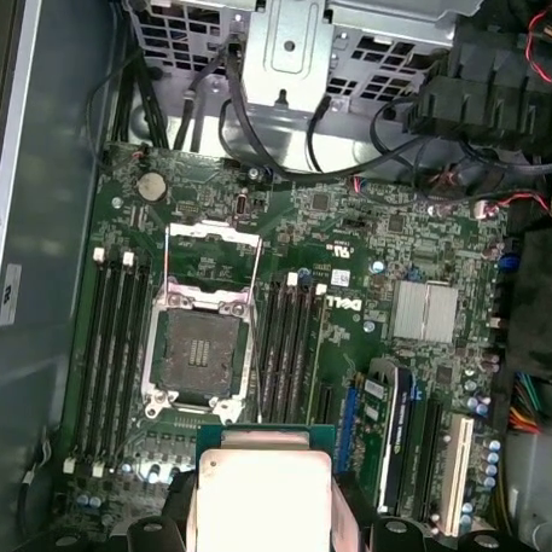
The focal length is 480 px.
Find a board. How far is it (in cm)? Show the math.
Position in the image: (342, 250)
Endpoints: (75, 336), (487, 394)
Apparent size = √((487 − 75)² + (394 − 336)²) = 416 px
Actual size ≈ 30.3 cm
Distance from the camera = focal length × actual size / apparent size = 480 × 30.3 / 416 = 35.0 cm
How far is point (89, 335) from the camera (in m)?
0.339
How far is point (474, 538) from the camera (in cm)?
10.9
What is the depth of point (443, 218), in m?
0.353
